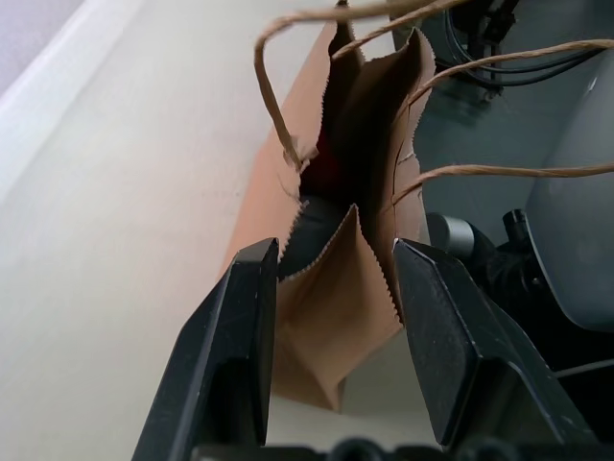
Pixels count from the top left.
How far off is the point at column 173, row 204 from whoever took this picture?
Around 290 mm.

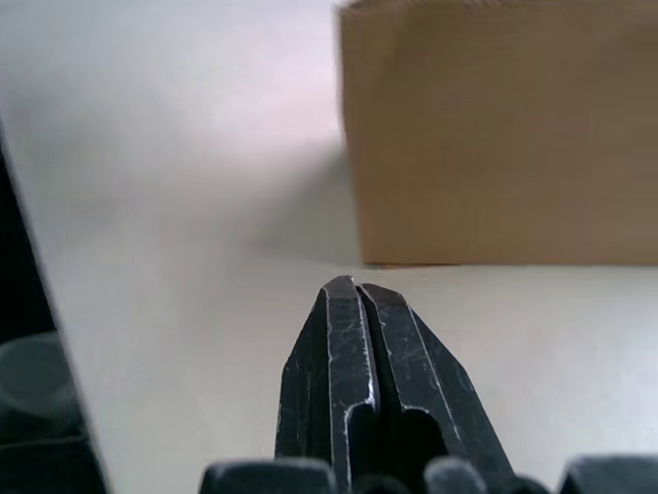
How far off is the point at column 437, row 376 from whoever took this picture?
Around 62 mm.

